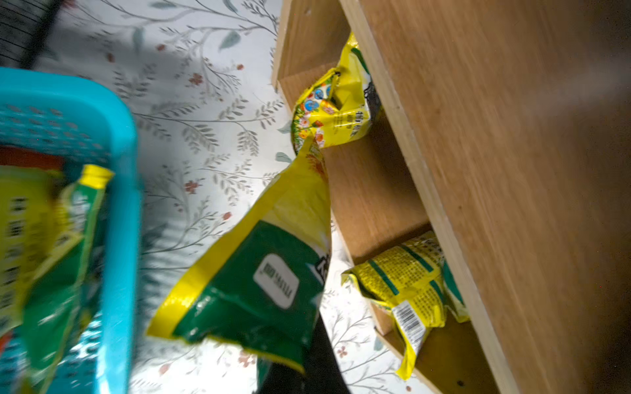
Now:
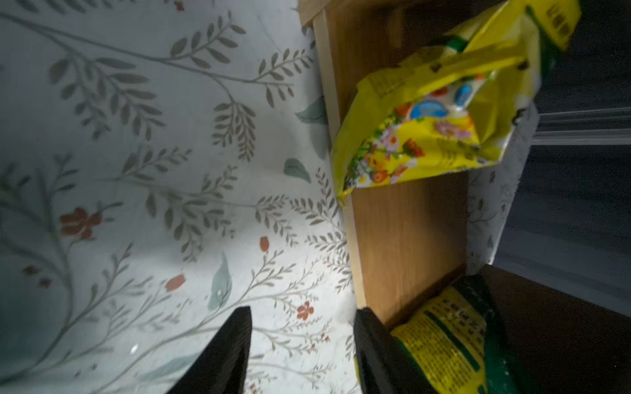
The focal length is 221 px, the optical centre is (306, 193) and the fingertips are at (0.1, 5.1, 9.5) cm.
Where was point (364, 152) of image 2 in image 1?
[297, 133]
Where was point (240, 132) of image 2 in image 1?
[250, 143]
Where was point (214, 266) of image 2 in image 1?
[244, 209]
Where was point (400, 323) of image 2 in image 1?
[378, 254]
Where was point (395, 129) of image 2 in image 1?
[306, 117]
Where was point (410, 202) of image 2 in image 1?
[363, 165]
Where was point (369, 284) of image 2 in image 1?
[341, 221]
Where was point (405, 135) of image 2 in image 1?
[313, 119]
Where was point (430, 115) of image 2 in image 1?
[313, 106]
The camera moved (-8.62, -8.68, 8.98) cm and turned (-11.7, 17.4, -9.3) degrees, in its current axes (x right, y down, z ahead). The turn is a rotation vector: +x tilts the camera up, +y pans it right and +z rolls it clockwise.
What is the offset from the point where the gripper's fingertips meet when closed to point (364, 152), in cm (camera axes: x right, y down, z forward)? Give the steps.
In image 1: (297, 133)
Lens distortion: small
Corrected for the turn = (297, 133) rotated by (11.7, -17.4, 9.3) degrees = (239, 69)
Parallax in x = 239 - 364 = -125 px
Pixels from centre = 239 - 306 = -67 px
Depth = (focal length × move right - pixels from centre × move ahead) / parallax = (221 × (-8.62) - (-67) × 8.98) / (-125) = (-1905.02 - (-601.66)) / (-125) = -1303.36 / (-125) = 10.4 cm
Right of the camera ≈ 2.8 cm
Down from the camera ≈ -1.8 cm
From the fingertips = (right, down, depth) - fingertips = (2.8, -1.8, 10.4) - (0.1, 5.1, 9.5) = (2.7, -6.9, 0.9) cm
Would the fingertips close on that exact spot? no
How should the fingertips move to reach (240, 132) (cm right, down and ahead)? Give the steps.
In image 1: (250, 143)
Lens distortion: small
Corrected for the turn = (250, 143) rotated by (11.7, -17.4, 9.3) degrees = (177, 65)
Parallax in y = 65 - 132 = -67 px
Pixels from centre = 65 - 193 = -128 px
Depth = (focal length × move down - pixels from centre × move ahead) / parallax = (221 × (-8.68) - (-128) × 8.98) / (-67) = (-1918.28 - (-1149.44)) / (-67) = -768.84 / (-67) = 11.5 cm
Right of the camera ≈ -3.4 cm
Down from the camera ≈ -2.9 cm
From the fingertips = (right, down, depth) - fingertips = (-3.4, -2.9, 11.5) - (0.1, 5.1, 9.5) = (-3.5, -8.0, 2.0) cm
Would the fingertips close on that exact spot? no
